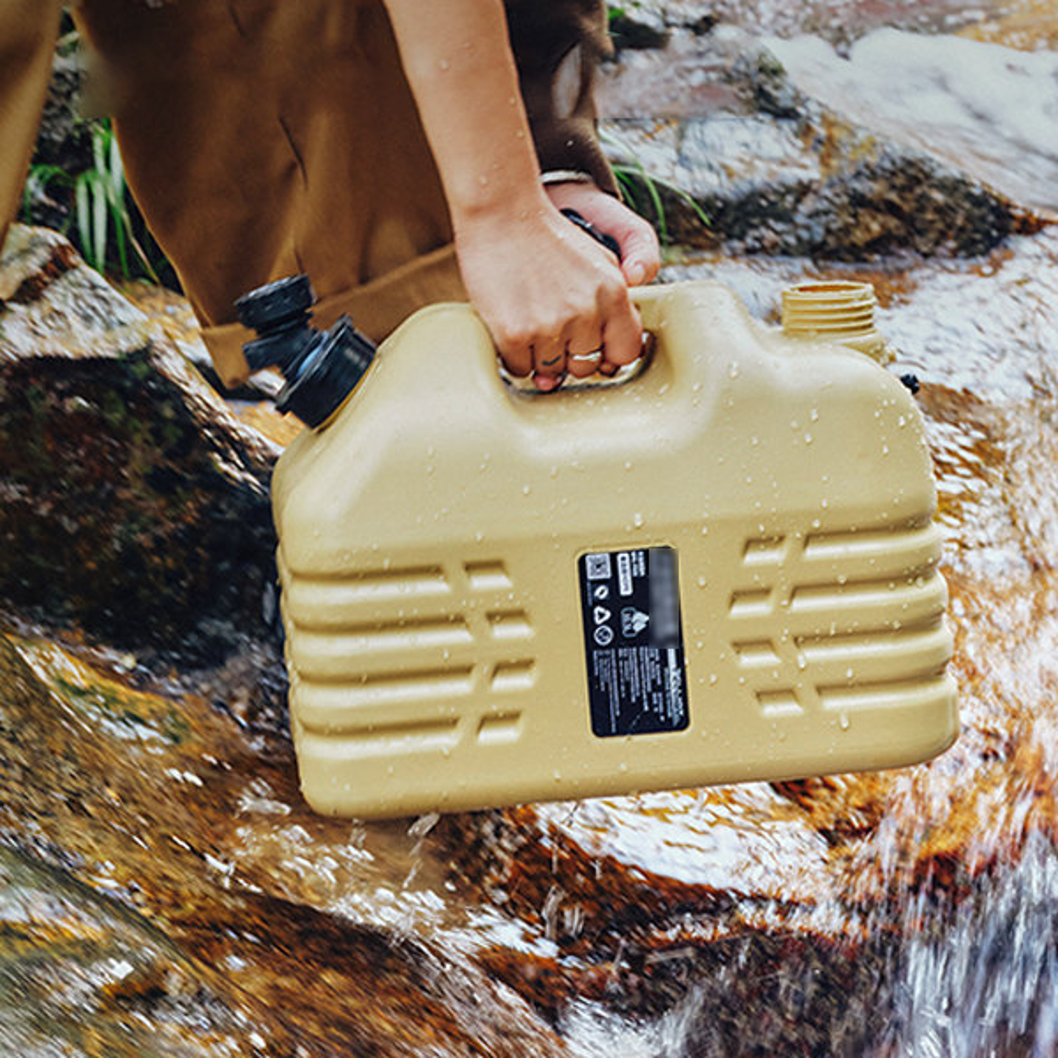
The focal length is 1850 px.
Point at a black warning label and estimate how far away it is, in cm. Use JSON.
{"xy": [633, 642], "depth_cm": 101.9}
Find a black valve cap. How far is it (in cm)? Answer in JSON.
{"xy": [275, 304], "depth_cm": 103.3}
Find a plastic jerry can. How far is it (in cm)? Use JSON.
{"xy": [612, 568], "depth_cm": 100.7}
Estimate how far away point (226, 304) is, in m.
1.321
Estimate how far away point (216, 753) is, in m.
1.298
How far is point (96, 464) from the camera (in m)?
1.382
